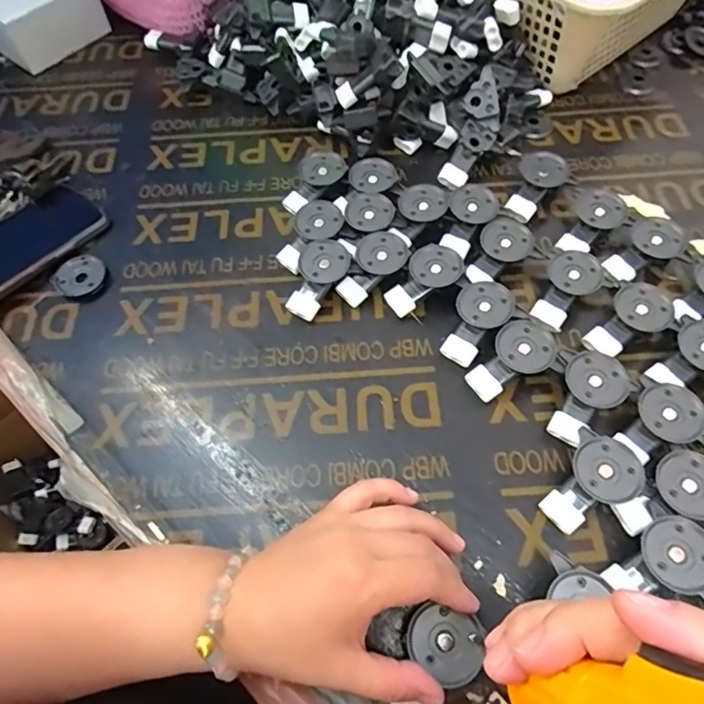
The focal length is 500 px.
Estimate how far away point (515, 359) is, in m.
0.369
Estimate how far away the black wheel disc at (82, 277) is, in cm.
44.3
